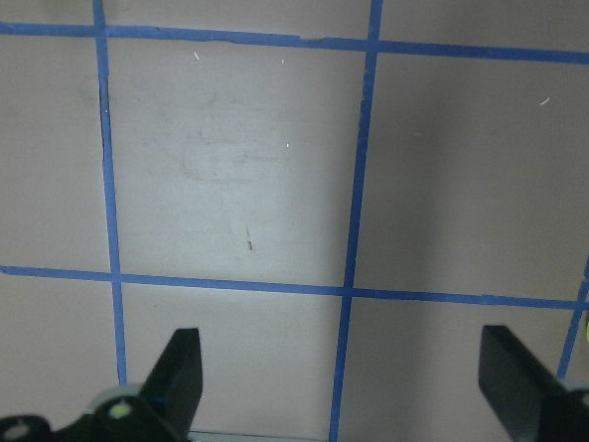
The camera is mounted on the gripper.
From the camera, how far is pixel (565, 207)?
44.0 cm
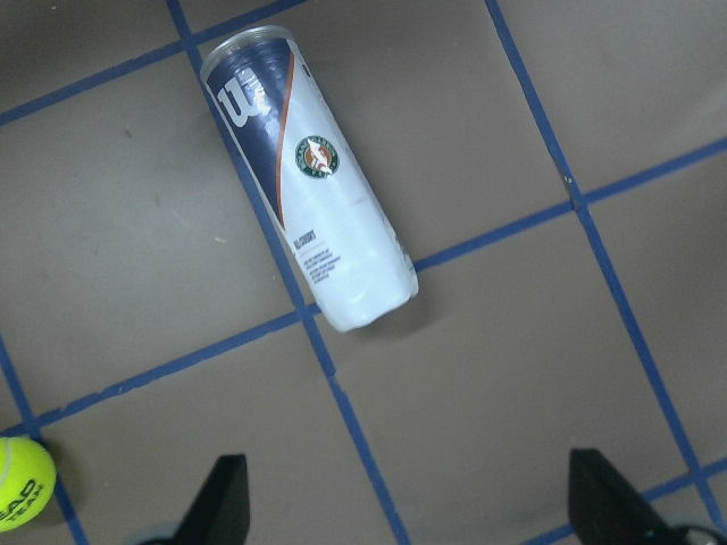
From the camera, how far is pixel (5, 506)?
36.0 cm
